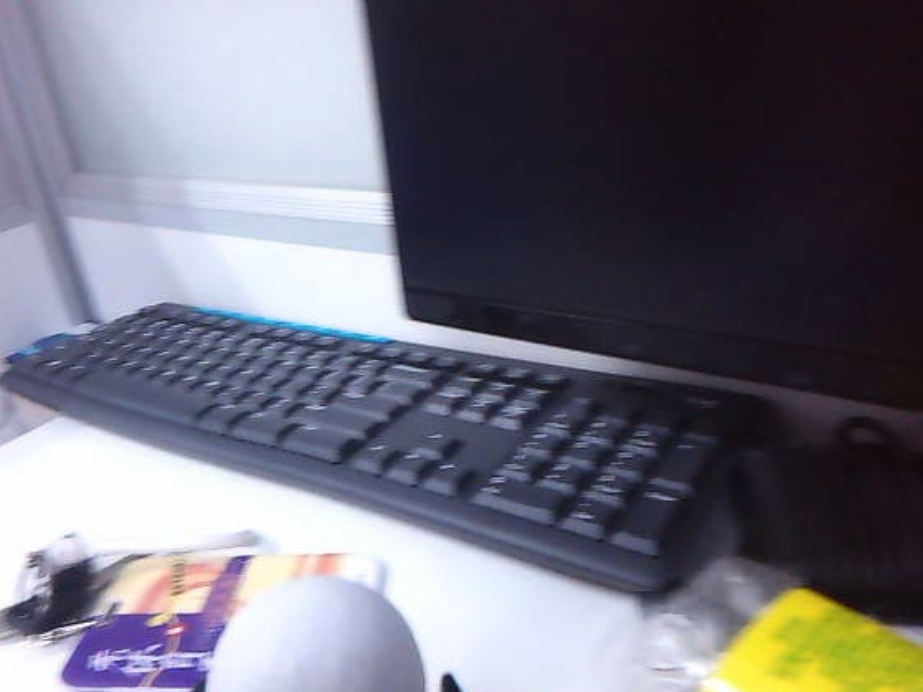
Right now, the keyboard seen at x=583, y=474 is 0.236 meters from the gripper tips.
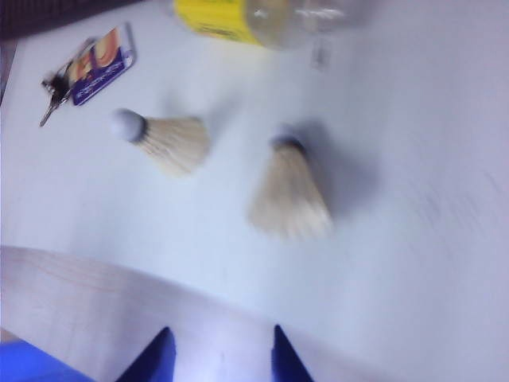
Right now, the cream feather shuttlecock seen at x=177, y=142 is 0.253 meters from the gripper tips.
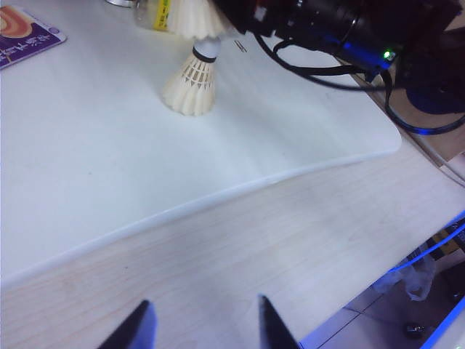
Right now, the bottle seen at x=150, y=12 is 0.426 meters from the gripper tips.
